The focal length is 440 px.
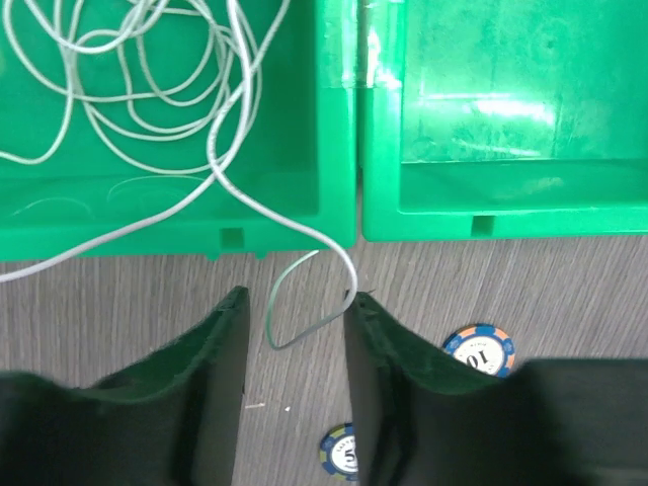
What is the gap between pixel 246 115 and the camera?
5.52 inches

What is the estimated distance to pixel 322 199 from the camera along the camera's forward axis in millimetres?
121

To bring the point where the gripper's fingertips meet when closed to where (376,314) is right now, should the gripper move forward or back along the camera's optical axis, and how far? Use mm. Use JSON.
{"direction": "back", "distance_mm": 34}

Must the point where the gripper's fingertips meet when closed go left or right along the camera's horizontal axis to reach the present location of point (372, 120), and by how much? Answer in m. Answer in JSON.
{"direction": "right", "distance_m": 0.020}

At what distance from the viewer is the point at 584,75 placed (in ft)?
0.626

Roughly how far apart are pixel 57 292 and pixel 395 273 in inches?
6.51

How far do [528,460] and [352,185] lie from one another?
90 millimetres

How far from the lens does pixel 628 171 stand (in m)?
0.179

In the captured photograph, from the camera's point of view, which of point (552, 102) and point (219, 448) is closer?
point (219, 448)

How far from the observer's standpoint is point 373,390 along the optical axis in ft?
0.295

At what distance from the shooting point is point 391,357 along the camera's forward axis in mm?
86

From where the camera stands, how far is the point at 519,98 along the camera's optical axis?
192 mm

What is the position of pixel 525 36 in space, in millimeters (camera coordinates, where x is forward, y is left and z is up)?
(184, -84, 86)

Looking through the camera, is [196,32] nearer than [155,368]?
No

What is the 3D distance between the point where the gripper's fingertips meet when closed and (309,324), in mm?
77

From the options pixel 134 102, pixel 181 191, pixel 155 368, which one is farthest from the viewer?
pixel 134 102

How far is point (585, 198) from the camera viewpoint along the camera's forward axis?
135 millimetres

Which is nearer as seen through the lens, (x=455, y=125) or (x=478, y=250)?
(x=455, y=125)

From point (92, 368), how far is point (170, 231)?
144mm

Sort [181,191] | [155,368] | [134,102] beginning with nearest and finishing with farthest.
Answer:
1. [155,368]
2. [181,191]
3. [134,102]

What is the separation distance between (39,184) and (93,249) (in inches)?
2.95

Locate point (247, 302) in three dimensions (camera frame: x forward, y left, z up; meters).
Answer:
(0.134, 0.024, -0.018)

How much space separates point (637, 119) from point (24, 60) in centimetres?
25.7

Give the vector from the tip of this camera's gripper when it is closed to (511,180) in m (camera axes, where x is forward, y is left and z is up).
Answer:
(0.012, -0.076, 0.041)

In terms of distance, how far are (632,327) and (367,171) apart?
203 millimetres

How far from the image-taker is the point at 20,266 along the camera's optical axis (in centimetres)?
20.3

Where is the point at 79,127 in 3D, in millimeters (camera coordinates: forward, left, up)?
(180, 103, 49)
